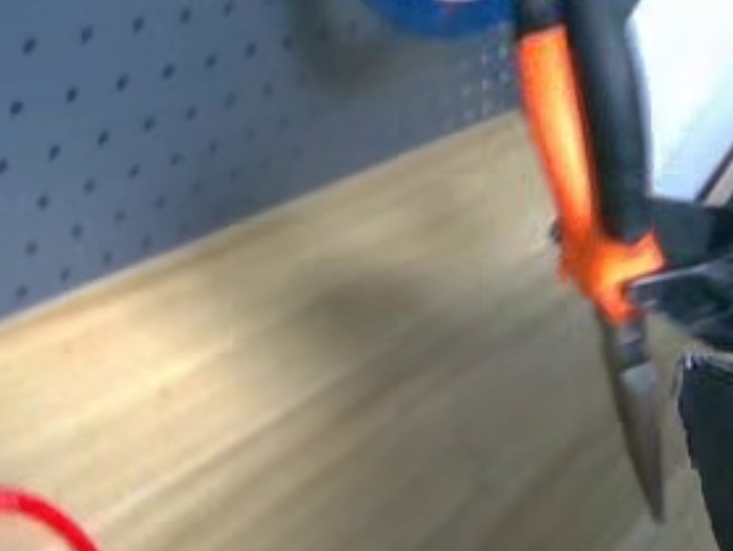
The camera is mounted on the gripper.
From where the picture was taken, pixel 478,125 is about 69.6 centimetres away.
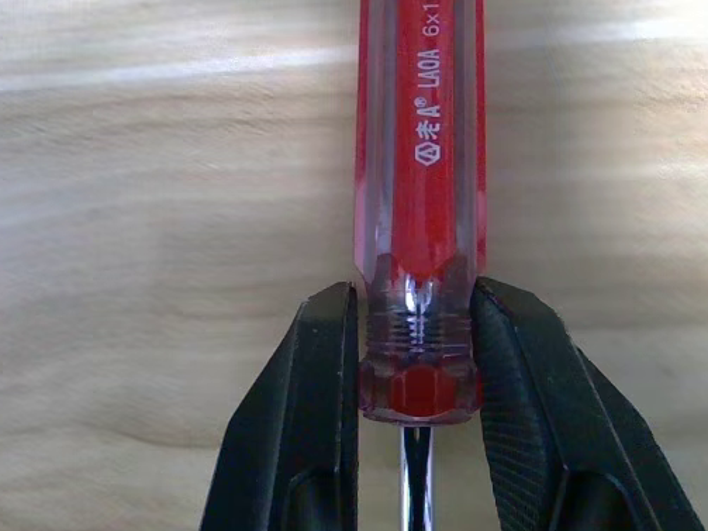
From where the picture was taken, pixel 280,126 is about 11.6 centimetres away.
